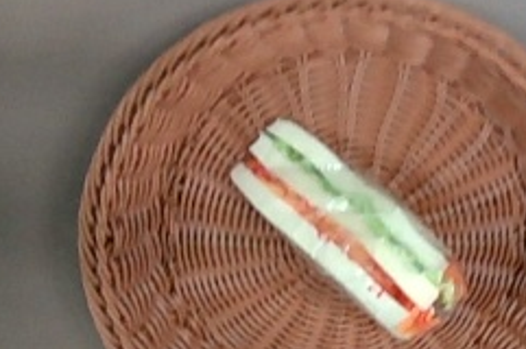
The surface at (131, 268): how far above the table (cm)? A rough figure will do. 4
